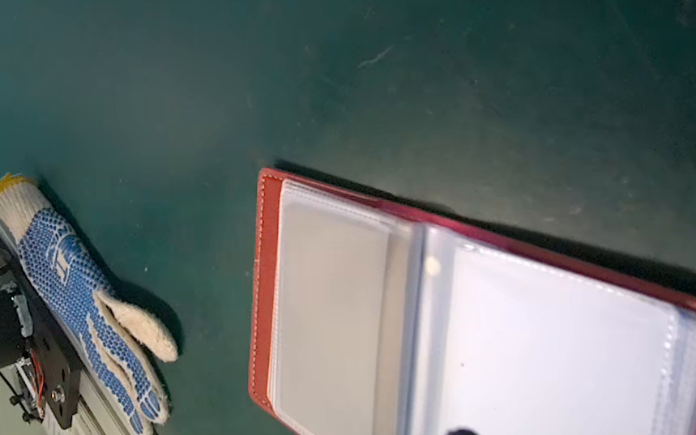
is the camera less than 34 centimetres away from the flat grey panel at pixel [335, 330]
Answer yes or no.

yes

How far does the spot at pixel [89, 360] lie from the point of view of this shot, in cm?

About 34.9 centimetres from the camera.

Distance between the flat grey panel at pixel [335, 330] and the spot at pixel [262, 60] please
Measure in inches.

About 4.2 inches.

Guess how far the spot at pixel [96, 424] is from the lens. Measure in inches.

Its depth is about 15.5 inches.

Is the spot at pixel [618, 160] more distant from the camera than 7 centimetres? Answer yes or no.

yes

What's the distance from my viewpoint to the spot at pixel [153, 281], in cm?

It's 30.4 centimetres away.

